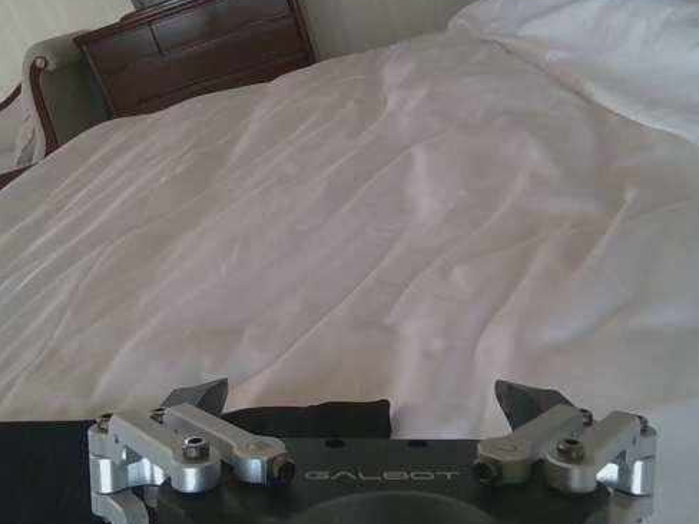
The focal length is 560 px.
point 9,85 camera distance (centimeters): 335.0
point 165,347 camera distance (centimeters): 47.8
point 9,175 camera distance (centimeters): 165.2
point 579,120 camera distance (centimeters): 66.6
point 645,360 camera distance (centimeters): 31.5
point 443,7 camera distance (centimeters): 323.8
